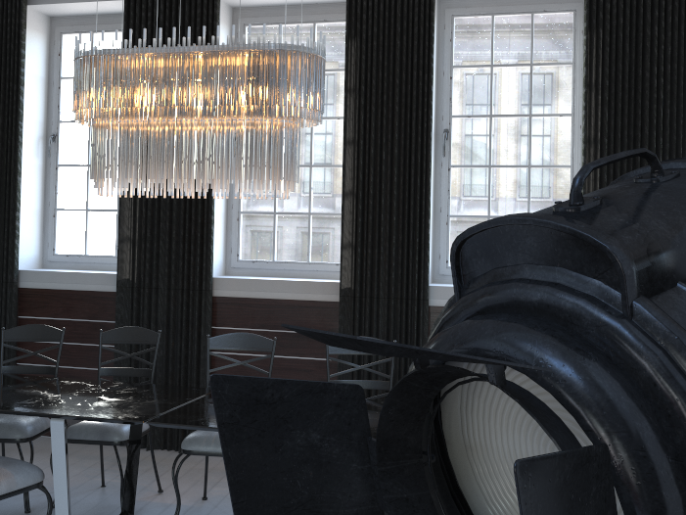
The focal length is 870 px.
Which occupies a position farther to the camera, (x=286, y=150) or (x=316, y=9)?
(x=316, y=9)

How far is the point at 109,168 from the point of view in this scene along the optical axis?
414cm

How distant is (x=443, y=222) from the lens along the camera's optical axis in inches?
235

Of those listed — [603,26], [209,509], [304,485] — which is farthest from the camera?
[603,26]

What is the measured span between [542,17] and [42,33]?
12.4 feet

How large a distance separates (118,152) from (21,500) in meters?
2.15

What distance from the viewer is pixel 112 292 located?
625 cm

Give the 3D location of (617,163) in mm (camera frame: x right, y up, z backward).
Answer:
(1677, 573, -5310)

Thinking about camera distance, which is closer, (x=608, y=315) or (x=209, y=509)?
(x=608, y=315)

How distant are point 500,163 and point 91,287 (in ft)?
10.0

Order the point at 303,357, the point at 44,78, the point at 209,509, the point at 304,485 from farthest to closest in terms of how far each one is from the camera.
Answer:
the point at 44,78 → the point at 303,357 → the point at 209,509 → the point at 304,485

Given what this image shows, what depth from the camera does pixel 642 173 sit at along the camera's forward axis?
0.75 metres

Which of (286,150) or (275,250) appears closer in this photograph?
(286,150)

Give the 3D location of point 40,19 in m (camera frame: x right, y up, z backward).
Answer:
(-2.35, 1.85, -6.63)

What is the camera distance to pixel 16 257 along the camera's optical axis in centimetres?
637

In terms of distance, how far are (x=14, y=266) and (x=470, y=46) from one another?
12.0ft

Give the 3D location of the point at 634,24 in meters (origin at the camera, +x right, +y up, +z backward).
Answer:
(1.78, 1.42, -5.26)

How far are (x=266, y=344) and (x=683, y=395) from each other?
4.47 metres

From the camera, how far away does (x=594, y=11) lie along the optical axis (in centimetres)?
530

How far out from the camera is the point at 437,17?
5.98 meters

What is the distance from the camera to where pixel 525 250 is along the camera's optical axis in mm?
621

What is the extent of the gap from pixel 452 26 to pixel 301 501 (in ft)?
18.5

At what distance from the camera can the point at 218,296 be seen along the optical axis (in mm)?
6053
